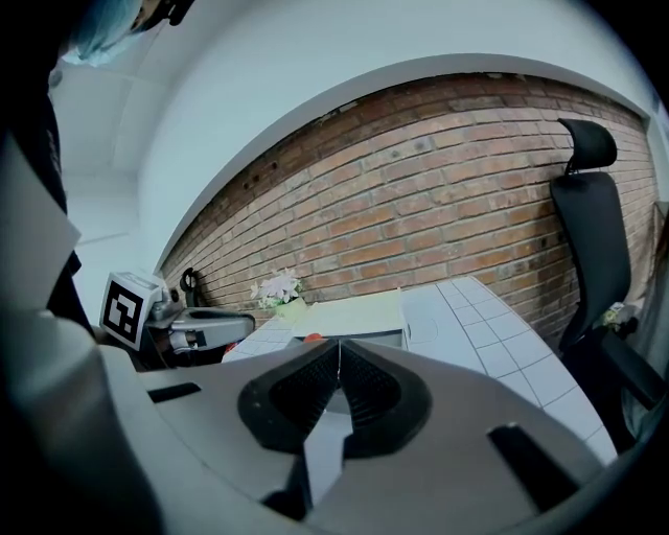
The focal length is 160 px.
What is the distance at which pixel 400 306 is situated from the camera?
29.4cm

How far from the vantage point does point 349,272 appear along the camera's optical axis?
587mm

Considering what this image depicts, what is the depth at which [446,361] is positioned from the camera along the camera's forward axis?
20.8 cm

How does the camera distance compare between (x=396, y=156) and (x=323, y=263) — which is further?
(x=323, y=263)

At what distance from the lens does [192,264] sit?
3.478 feet

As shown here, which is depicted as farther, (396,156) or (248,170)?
(248,170)

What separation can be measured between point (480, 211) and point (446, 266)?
0.211 meters

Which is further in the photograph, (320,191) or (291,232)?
(291,232)

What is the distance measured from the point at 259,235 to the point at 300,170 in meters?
0.352

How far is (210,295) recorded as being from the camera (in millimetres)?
1042

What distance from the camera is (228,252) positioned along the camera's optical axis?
2.695 feet

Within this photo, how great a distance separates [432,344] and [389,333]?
0.091 meters

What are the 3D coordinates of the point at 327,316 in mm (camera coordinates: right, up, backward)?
(-21, -123, -365)

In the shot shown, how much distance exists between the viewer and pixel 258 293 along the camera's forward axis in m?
0.537

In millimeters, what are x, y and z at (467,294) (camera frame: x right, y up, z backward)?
(357, -81, -354)

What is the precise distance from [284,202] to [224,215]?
454 mm

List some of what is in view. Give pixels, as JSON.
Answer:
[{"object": "red cap", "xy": [312, 336]}]

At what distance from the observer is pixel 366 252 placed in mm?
546
